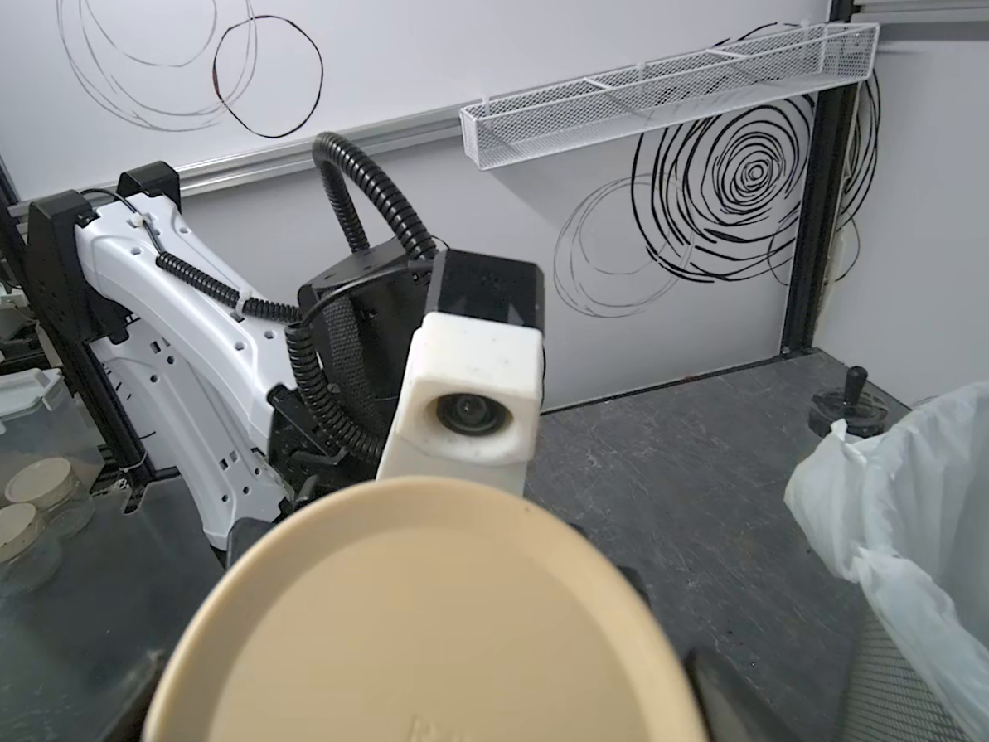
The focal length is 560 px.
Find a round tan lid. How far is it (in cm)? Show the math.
Pixel: (426, 691)
Opposite edges: (166, 669), (681, 669)
Span in pixels = 681 - 166 = 515 px
Physical span ≈ 7.3 cm
Distance from the camera = focal length × physical span / span in pixels = 560 × 7.3 / 515 = 7.9 cm
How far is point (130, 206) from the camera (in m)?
0.344
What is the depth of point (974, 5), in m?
0.529
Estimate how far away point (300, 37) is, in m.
0.616
